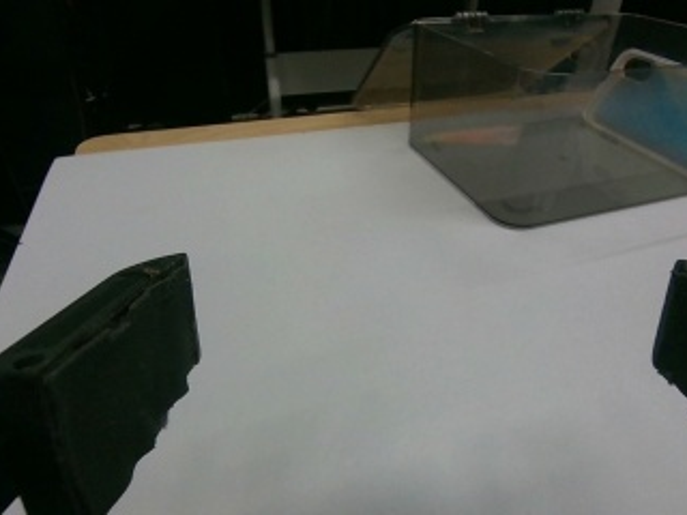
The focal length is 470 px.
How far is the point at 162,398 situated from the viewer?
0.08 meters

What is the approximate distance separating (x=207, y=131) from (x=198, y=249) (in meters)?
0.24

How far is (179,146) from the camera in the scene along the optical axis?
40.9cm

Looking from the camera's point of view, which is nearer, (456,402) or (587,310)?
(456,402)

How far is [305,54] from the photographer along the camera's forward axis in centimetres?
169.0

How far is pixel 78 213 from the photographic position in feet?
1.06

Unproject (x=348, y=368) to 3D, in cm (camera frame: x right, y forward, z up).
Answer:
(0.3, 20.9, -4.9)

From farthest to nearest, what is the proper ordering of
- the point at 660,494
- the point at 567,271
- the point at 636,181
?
the point at 636,181 > the point at 567,271 > the point at 660,494

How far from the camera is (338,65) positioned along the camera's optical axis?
1.75 meters

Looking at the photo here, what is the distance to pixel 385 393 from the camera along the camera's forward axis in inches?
7.76

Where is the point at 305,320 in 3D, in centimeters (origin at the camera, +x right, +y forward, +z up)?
(-1.8, 23.5, -3.2)

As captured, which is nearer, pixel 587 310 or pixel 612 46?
pixel 587 310

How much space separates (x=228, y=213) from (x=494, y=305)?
184 millimetres

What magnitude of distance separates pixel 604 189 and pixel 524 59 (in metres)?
0.18

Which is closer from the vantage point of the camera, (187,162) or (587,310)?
(587,310)

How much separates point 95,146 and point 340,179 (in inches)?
10.16

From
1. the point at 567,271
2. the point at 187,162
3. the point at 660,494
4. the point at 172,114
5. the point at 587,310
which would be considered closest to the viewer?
the point at 660,494

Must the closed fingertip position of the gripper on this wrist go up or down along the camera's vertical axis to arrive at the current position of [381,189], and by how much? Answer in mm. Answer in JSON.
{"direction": "up", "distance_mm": 57}

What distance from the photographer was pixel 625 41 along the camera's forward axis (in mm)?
416

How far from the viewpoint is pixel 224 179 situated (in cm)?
36.0

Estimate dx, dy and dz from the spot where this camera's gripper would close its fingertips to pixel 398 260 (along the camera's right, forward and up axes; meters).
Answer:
(0.013, 0.161, 0.006)

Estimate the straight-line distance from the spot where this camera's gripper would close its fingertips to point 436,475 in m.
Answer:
0.09

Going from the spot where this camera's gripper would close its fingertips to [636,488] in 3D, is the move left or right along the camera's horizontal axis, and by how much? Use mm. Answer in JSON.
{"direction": "right", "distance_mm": 87}

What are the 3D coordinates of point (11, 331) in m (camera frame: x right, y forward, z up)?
(-0.159, 0.236, -0.036)

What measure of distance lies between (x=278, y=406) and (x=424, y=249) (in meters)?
0.13

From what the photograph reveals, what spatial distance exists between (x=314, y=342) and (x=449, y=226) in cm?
13.0

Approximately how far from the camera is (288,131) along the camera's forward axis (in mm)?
456
